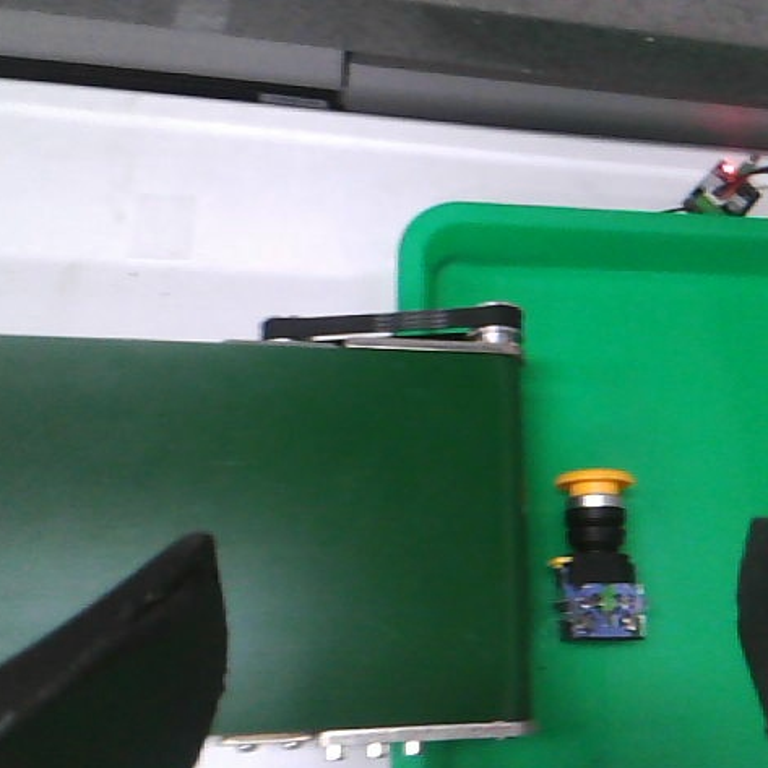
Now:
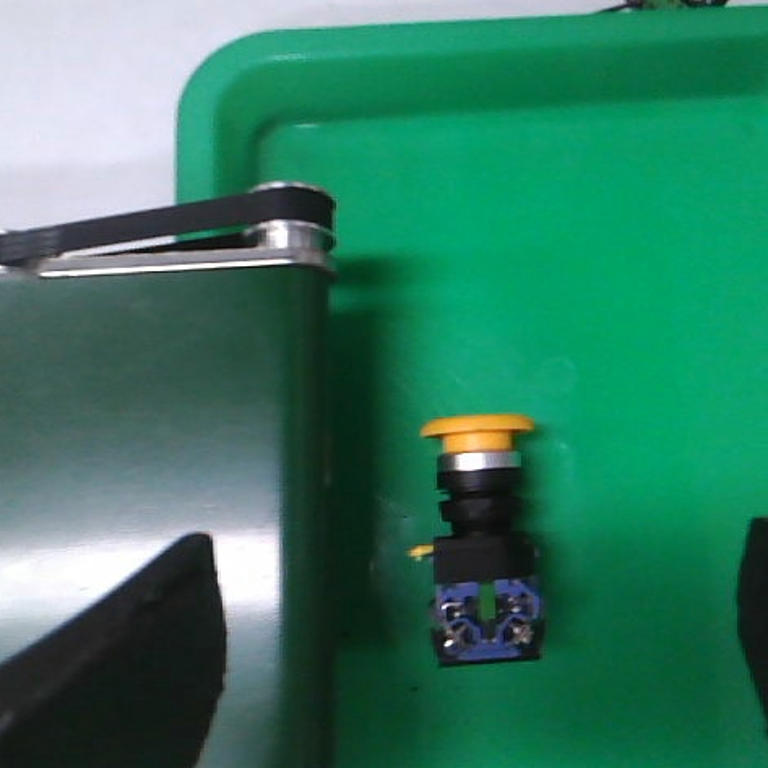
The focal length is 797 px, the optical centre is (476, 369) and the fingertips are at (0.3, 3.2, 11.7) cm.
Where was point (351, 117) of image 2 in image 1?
[500, 263]
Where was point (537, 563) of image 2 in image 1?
[637, 576]
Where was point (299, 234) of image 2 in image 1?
[506, 336]
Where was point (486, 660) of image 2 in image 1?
[608, 637]
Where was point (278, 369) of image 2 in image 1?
[495, 421]
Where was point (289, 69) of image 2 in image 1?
[471, 227]
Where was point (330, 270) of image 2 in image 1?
[522, 361]
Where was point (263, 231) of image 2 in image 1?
[482, 332]
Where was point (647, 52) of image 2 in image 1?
[698, 241]
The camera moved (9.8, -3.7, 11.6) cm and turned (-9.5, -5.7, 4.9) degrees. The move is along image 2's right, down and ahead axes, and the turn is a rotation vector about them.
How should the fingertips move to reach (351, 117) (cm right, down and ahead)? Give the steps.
Same point in image 1: (500, 263)
Lens distortion: small
Without the rotation = (500, 263) rotated by (9.5, 5.7, -4.9) degrees = (567, 118)
Parallax in x = 567 - 351 = 216 px
Pixels from centre = 567 - 476 = 91 px
Depth = (focal length * move right - pixels from centre * move ahead) / parallax = (797 * 9.8 - 91 * 11.6) / 216 = (7810.6 - 1055.6) / 216 = 6755 / 216 = 31.3 cm
Right of the camera = (x - centre x) * depth / focal length = (351 - 476) * 31.3 / 797 = -4.9 cm
Down from the camera = (y - centre y) * depth / focal length = (117 - 369) * 31.3 / 797 = -9.9 cm
From the fingertips = (right, down, depth) - fingertips = (-4.9, -9.9, 31.3) - (0.3, 3.2, 11.7) = (-5.2, -13.1, 19.6) cm
Between the fingers? no
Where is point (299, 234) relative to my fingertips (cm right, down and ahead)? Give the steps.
Same point in image 1: (506, 336)
Lens distortion: small
Without the rotation = (506, 336) rotated by (9.5, 5.7, -4.9) degrees = (579, 195)
Parallax in x = 579 - 299 = 280 px
Pixels from centre = 579 - 476 = 103 px
Depth = (focal length * move right - pixels from centre * move ahead) / parallax = (797 * 9.8 - 103 * 11.6) / 280 = (7810.6 - 1194.8) / 280 = 6615.8 / 280 = 23.6 cm
Right of the camera = (x - centre x) * depth / focal length = (299 - 476) * 23.6 / 797 = -5.2 cm
Down from the camera = (y - centre y) * depth / focal length = (234 - 369) * 23.6 / 797 = -4.0 cm
From the fingertips = (right, down, depth) - fingertips = (-5.2, -4.0, 23.6) - (0.3, 3.2, 11.7) = (-5.5, -7.2, 11.9) cm
Between the fingers? no
